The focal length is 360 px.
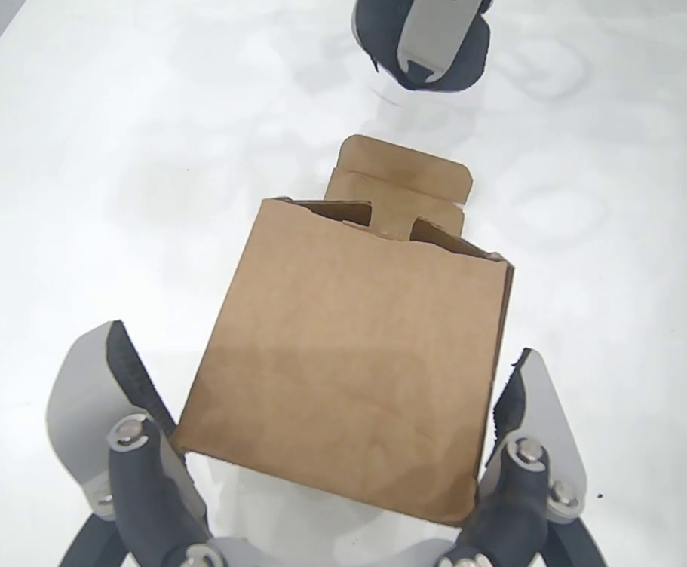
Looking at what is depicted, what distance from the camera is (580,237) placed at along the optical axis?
0.720ft

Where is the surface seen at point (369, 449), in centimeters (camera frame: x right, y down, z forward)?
(0.7, 4.5, 9.3)

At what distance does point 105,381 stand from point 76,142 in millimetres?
219

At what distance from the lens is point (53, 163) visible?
22.3 centimetres

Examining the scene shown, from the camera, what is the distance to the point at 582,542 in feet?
0.225

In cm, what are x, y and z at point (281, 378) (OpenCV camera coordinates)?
(-1.7, 2.6, 9.9)

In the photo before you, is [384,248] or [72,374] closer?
[72,374]

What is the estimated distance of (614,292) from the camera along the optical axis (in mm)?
205

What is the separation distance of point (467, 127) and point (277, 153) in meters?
0.125

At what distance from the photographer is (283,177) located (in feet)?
0.739

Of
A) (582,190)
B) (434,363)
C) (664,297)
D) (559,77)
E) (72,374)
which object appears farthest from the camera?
(559,77)

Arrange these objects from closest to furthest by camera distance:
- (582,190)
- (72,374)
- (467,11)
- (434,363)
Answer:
(72,374) < (434,363) < (467,11) < (582,190)

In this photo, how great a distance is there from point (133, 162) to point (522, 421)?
0.247 m

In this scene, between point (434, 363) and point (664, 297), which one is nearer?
point (434, 363)

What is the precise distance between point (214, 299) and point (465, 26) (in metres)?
0.161

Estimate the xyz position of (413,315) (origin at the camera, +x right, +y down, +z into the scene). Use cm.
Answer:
(2.1, 1.0, 10.9)

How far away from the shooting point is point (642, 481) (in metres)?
0.163

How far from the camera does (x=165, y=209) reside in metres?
0.213

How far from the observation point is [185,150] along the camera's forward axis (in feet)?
0.756

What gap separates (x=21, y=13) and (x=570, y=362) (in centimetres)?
46.3

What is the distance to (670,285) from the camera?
21.0 cm

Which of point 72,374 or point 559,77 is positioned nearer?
point 72,374

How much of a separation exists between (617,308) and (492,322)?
143 millimetres
